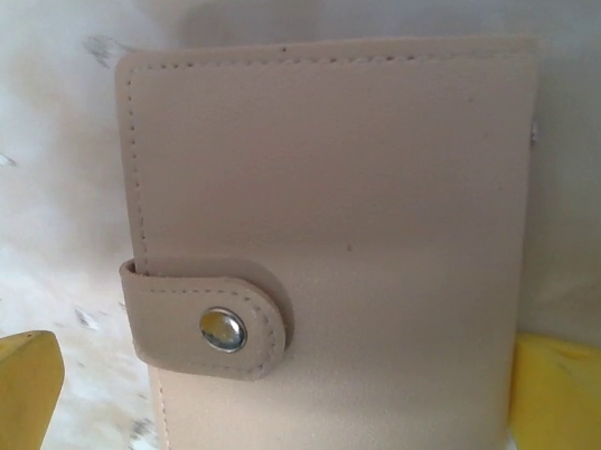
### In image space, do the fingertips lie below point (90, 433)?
No.

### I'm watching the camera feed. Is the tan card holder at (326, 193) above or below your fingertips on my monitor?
The tan card holder at (326, 193) appears above the fingertips in the frame.

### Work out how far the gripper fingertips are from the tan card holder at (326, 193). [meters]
The gap is 0.040 m.

